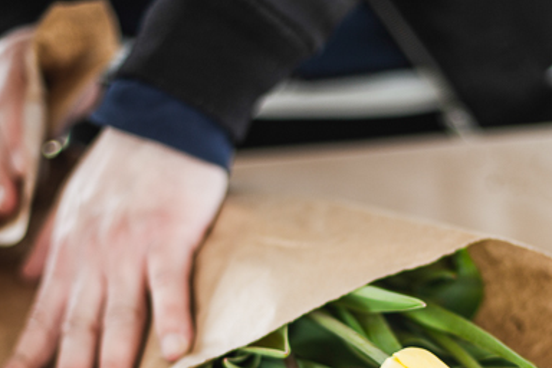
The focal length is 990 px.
Question: Which sits further from the lens, the navy blue shirt cuff or the paper wrapping cone @ (362, 252)?
Answer: The navy blue shirt cuff is the farther one.

Question: Need to know how long the navy blue shirt cuff is before moving on. Answer in centimeters. Round it.
Answer: My estimate is 9 centimeters.

